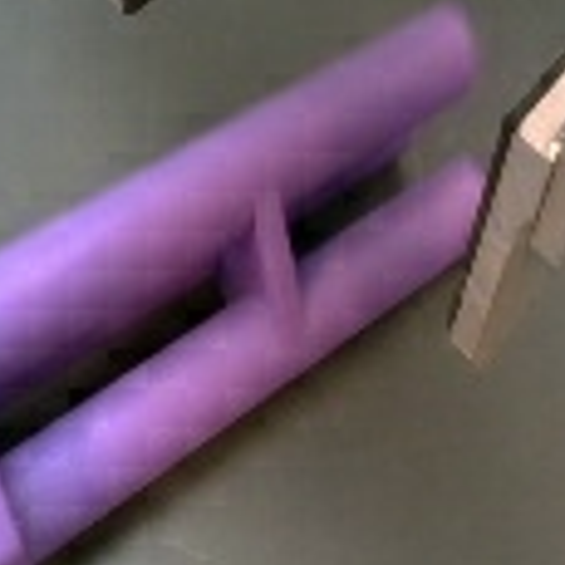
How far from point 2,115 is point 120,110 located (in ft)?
0.104

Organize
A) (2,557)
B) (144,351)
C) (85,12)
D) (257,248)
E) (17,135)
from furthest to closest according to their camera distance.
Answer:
(85,12), (17,135), (144,351), (257,248), (2,557)

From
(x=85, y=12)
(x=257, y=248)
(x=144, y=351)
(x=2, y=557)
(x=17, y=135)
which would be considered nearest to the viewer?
(x=2, y=557)

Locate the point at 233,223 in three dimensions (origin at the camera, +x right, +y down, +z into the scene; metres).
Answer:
(-0.009, -0.008, 0.141)

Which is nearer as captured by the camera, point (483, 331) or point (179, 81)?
point (483, 331)

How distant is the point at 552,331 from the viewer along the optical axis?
0.170 m

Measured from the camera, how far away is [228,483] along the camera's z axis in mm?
153

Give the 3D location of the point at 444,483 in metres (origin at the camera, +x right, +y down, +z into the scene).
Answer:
(0.032, 0.030, 0.154)

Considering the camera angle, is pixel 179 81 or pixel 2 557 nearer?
pixel 2 557

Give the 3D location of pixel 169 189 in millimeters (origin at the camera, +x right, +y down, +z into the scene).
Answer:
(-20, -12, 136)

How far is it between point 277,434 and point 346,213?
48 millimetres

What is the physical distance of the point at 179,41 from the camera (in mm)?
216

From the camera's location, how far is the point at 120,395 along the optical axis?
14.1 centimetres

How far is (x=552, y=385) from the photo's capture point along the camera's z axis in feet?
0.539

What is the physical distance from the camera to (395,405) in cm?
16.2

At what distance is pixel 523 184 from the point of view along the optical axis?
0.345 feet

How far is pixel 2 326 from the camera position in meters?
0.122

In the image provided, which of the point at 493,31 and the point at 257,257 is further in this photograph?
the point at 493,31

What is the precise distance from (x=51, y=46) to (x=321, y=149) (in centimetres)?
10.5

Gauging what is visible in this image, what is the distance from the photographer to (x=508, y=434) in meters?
0.159
